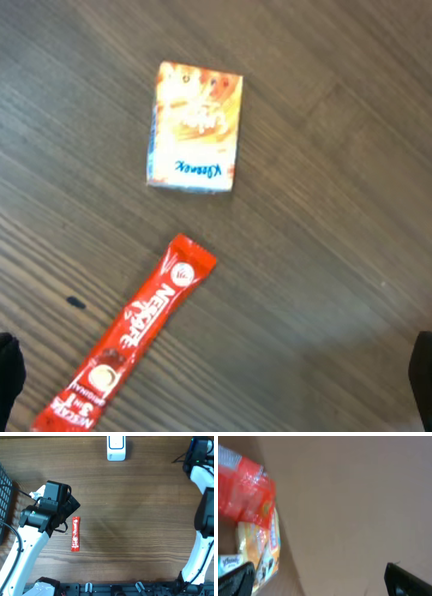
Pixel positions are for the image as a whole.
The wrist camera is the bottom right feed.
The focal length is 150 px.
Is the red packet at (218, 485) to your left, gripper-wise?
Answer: Yes.
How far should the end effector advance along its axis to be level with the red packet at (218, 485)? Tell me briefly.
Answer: The axial distance from the jaws to the red packet at (218, 485) is 0.112 meters.
